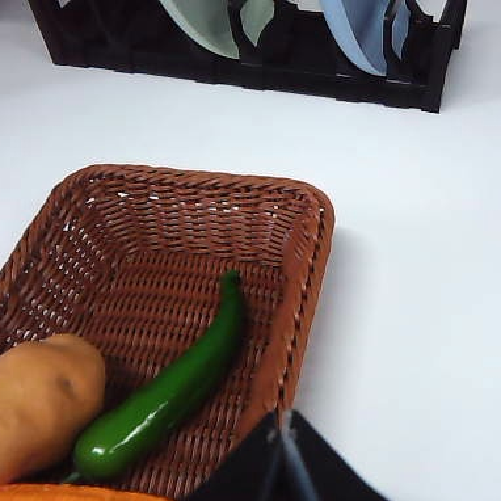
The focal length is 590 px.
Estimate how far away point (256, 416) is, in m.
0.311
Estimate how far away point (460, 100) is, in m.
0.543
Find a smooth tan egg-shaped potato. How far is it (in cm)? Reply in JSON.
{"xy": [15, 420], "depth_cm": 29.1}
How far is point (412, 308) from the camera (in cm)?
40.6
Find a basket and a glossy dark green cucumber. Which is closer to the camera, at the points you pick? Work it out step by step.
Basket: at (122, 256), depth ≈ 43.9 cm
Glossy dark green cucumber: at (129, 432), depth ≈ 31.7 cm
Compare the depths: 31.7 < 43.9
Closer: glossy dark green cucumber
